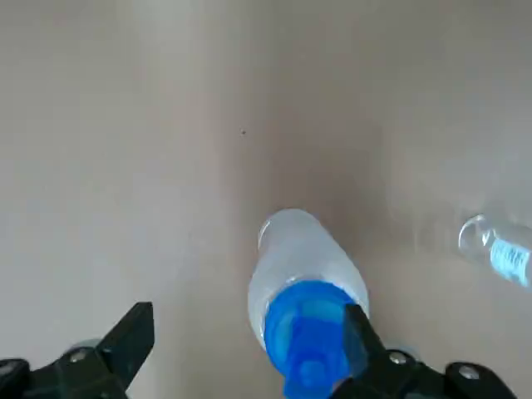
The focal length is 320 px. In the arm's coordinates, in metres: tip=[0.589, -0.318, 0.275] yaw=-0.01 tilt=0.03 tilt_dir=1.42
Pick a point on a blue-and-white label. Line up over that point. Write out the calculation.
Blue-and-white label: pixel (509, 258)
Where the gripper would land: (263, 222)
Gap right in the picture ~ 0.259 m
Gap up in the picture ~ -0.024 m
Picture right, in the arm's axes = (cos(yaw), sin(yaw)) = (cos(-0.01), sin(-0.01)) = (1.000, -0.010)
Picture up, in the arm's axes = (-sin(yaw), cos(yaw)) = (0.010, 1.000)
Move = gap right * picture right + gap up * picture up = 0.259 * (1.000, -0.010) + (-0.024) * (0.010, 1.000) = (0.259, -0.027) m
New position = tip + move = (0.589, -0.318) + (0.259, -0.027) = (0.848, -0.345) m
Distance to move = sqrt(0.259**2 + (-0.027)**2) = 0.260 m
Lined up to begin with (within 0.02 m)? 0.260 >= 0.02, so no
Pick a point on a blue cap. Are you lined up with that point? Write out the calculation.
Blue cap: pixel (303, 341)
Where the gripper would land: (263, 222)
Gap right in the picture ~ 0.027 m
Gap up in the picture ~ -0.020 m
Picture right, in the arm's axes = (cos(yaw), sin(yaw)) = (cos(-0.01), sin(-0.01)) = (1.000, -0.010)
Picture up, in the arm's axes = (-sin(yaw), cos(yaw)) = (0.010, 1.000)
Move = gap right * picture right + gap up * picture up = 0.027 * (1.000, -0.010) + (-0.020) * (0.010, 1.000) = (0.027, -0.020) m
New position = tip + move = (0.589, -0.318) + (0.027, -0.020) = (0.616, -0.338) m
Distance to move = sqrt(0.027**2 + (-0.020)**2) = 0.034 m
Lined up (within 0.02 m)? 0.034 >= 0.02, so no
